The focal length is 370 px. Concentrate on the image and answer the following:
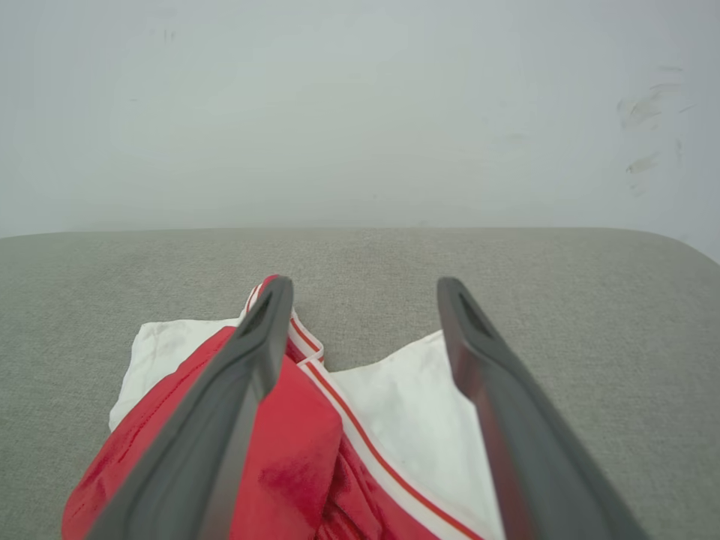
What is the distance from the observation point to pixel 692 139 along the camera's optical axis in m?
0.547

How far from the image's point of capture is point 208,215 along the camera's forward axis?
732mm

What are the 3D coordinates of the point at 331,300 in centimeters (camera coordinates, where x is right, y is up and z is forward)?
(-2.8, -2.9, 35.5)

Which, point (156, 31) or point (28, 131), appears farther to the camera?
point (28, 131)

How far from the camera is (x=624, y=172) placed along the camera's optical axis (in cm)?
58.8

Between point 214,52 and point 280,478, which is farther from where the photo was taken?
point 214,52

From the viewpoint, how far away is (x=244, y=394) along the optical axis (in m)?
0.073

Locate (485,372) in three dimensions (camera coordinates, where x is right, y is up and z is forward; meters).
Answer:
(0.026, -0.022, 0.077)

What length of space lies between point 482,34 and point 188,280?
0.516m

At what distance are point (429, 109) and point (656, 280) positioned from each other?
1.279 ft

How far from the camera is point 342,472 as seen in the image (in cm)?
19.7

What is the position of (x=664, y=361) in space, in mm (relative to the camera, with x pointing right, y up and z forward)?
(236, -71, 276)

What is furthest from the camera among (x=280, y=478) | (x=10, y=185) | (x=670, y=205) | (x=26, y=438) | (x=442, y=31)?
(x=10, y=185)

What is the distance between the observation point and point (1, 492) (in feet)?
0.739

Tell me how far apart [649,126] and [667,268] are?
298 mm

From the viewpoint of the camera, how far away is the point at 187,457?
6.0 cm

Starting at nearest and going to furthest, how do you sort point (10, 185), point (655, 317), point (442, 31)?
1. point (655, 317)
2. point (442, 31)
3. point (10, 185)

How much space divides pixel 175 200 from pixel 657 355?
2.549ft

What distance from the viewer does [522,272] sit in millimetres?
380

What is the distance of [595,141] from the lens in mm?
568

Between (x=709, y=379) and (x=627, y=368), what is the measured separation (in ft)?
0.191

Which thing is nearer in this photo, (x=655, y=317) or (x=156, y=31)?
(x=655, y=317)

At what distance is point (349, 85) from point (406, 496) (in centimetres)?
55.7
